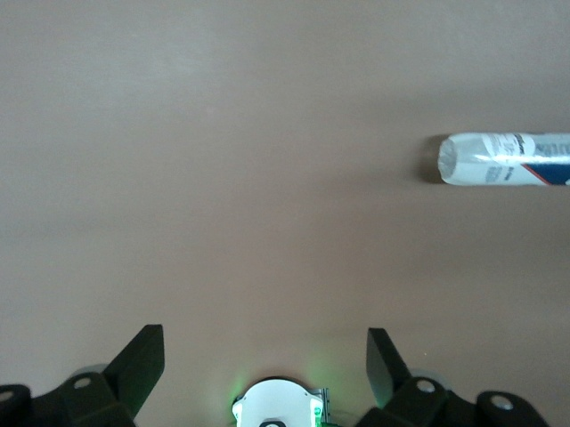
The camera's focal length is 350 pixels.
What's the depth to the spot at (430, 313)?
64.1 centimetres
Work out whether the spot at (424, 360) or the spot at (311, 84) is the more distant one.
the spot at (424, 360)
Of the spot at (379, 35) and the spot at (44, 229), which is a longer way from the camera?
the spot at (44, 229)
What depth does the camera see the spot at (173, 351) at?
67.3 centimetres
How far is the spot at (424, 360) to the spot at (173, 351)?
49.7 centimetres
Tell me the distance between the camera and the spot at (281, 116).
51.1 centimetres
